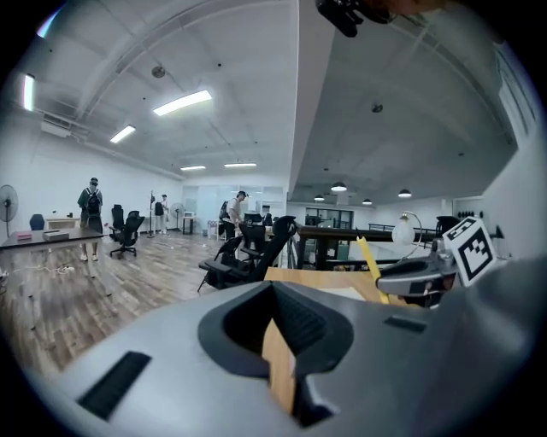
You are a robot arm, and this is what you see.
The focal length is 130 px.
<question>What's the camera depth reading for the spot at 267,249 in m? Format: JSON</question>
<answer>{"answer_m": 0.84}</answer>
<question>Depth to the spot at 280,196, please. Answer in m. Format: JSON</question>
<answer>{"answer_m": 5.36}</answer>
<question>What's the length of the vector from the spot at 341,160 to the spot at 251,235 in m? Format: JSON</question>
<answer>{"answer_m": 4.11}</answer>
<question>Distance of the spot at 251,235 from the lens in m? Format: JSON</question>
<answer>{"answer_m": 2.32}</answer>
